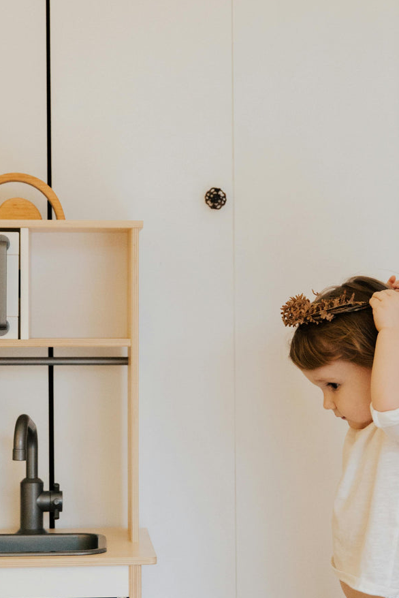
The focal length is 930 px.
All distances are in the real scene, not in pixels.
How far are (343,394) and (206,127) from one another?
831 millimetres

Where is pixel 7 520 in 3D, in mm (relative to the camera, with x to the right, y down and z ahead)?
(-472, 544, 2253)

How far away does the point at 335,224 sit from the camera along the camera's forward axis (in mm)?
2377

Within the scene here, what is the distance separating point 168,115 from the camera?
2.36 m

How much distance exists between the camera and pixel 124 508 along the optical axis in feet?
7.44

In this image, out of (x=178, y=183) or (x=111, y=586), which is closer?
(x=111, y=586)

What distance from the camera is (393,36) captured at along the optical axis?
7.93ft

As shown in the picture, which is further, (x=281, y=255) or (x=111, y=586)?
(x=281, y=255)

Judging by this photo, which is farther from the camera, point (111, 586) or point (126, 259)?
point (126, 259)

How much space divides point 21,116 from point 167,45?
0.40 meters

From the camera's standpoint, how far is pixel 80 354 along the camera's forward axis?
2.31m

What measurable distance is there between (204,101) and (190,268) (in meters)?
0.42

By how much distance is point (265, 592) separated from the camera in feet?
7.45

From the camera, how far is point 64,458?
2.28m

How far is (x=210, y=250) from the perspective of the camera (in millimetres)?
2339

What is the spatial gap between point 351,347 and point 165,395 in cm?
63

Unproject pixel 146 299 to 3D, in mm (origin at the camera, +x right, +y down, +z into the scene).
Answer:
(-133, 2, 2329)

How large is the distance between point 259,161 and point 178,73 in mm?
291

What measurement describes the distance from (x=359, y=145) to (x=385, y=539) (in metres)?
1.05

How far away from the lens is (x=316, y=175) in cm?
238

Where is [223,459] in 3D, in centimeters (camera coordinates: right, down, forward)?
(6, 40, 229)
